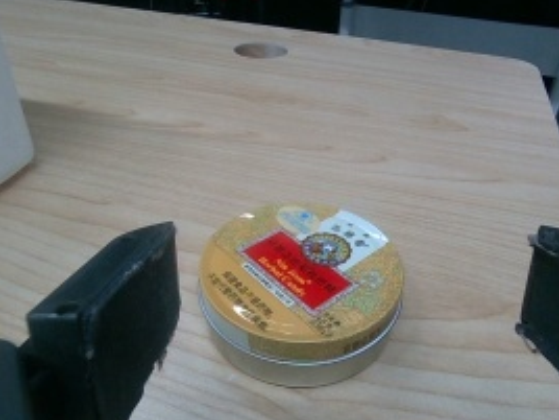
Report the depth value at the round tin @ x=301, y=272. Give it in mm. Close to 152 mm.
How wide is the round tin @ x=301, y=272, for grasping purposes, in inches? Close to 2.6 in.
